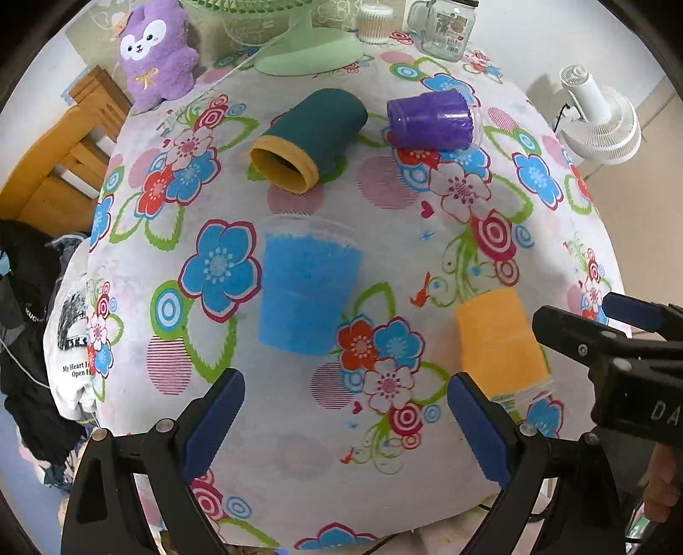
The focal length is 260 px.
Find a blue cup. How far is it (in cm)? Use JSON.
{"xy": [305, 290], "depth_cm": 15.4}
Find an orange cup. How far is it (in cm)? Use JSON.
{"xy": [500, 341], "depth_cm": 15.3}
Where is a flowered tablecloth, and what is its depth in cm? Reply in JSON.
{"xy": [384, 264], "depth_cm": 21.8}
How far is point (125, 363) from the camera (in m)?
0.20
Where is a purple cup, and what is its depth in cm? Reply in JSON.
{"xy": [430, 119], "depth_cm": 19.0}
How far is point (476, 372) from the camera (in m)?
0.16
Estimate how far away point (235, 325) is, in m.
0.21
